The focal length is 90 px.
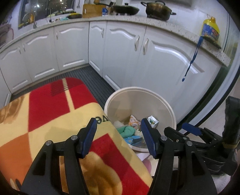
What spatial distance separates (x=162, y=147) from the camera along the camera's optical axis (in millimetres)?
67

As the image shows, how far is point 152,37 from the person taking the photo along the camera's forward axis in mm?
406

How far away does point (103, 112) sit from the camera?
8.29 inches

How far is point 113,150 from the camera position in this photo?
0.480ft

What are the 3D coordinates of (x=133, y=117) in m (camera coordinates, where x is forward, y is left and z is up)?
(0.500, -0.082, -0.104)

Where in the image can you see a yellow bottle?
(210, 28)

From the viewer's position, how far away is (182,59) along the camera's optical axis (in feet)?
1.084

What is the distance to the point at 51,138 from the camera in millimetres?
134

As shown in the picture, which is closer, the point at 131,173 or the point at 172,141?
the point at 172,141

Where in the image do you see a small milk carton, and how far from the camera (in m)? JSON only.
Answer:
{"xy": [152, 120], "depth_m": 0.389}

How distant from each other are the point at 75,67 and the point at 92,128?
1373mm

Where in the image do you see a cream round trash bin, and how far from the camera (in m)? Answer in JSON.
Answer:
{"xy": [172, 111], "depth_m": 0.323}

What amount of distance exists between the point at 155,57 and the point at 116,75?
45.1cm

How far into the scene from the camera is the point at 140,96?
411mm

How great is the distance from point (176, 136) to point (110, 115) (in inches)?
10.95

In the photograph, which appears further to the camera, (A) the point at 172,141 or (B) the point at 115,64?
(B) the point at 115,64

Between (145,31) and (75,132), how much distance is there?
0.580 metres

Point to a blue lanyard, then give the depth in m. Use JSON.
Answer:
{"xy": [193, 57], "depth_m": 0.258}

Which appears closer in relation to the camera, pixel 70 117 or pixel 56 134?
pixel 56 134

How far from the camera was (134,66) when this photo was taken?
2.007 feet

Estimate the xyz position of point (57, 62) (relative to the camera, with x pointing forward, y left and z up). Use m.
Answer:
(0.983, 0.825, 0.480)

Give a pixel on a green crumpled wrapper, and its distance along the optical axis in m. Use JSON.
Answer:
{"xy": [126, 130], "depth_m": 0.426}
